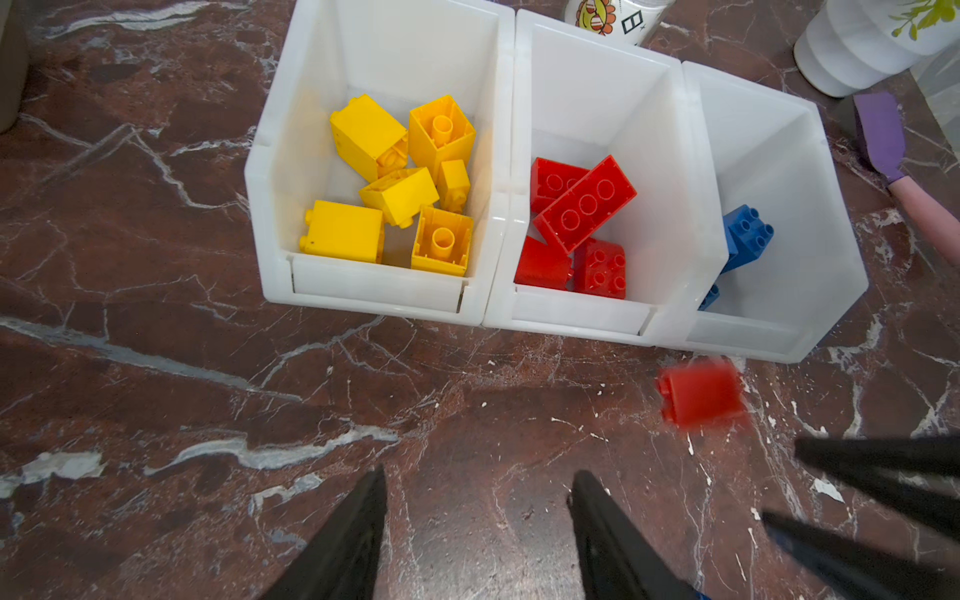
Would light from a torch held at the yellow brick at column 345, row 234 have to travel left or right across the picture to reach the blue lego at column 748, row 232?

Right

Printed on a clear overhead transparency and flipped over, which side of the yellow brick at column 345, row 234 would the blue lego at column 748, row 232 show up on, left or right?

Left

